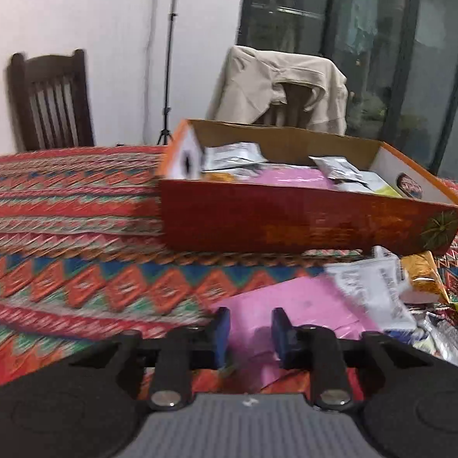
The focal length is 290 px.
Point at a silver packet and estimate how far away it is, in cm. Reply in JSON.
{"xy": [233, 155], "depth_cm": 38.9}
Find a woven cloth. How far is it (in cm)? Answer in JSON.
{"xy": [57, 260], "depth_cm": 21.9}
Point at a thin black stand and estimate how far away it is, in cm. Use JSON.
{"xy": [173, 3], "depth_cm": 111.1}
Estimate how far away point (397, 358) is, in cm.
7.8
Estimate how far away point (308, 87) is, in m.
1.02
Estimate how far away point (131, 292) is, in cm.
20.4
